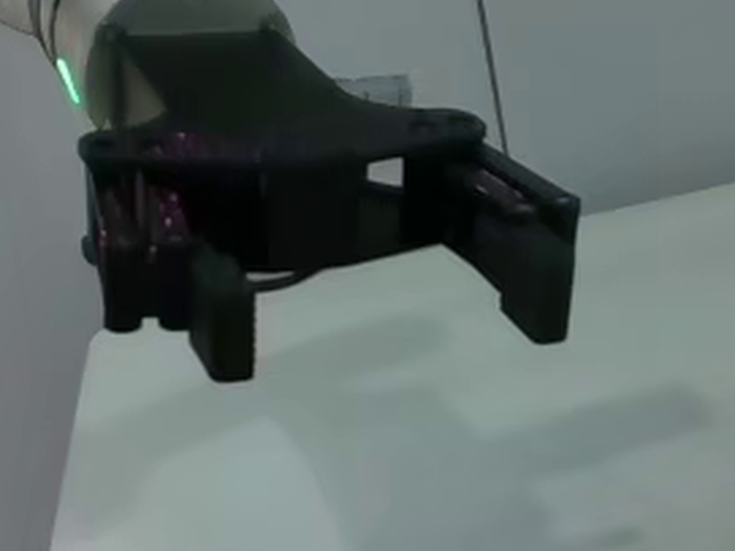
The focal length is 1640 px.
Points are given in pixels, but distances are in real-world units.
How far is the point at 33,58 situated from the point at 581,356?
12.61 inches

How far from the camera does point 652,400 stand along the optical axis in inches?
22.76

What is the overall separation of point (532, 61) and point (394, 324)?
0.565 feet

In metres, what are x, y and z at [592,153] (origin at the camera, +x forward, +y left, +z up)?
(0.815, -0.112, 0.061)

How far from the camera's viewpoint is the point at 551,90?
2.641 ft

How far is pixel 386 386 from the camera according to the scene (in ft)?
2.083

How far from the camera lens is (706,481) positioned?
51.0cm

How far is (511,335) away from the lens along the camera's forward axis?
0.665m

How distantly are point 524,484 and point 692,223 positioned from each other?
0.278 metres

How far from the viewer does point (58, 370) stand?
83.9 cm

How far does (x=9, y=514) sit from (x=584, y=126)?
1.177 ft

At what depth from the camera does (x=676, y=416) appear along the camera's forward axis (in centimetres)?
56.2

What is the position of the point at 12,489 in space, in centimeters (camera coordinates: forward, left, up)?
(85.8, 18.5, -11.2)

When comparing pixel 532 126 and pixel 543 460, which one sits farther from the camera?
pixel 532 126

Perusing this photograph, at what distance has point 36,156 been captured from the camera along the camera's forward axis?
0.806 metres

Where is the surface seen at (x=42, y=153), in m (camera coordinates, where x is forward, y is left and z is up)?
(0.806, 0.158, 0.059)

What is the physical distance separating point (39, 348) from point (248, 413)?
0.776 ft

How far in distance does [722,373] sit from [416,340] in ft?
0.453

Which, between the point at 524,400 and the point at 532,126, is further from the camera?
the point at 532,126

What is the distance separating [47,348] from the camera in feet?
2.740
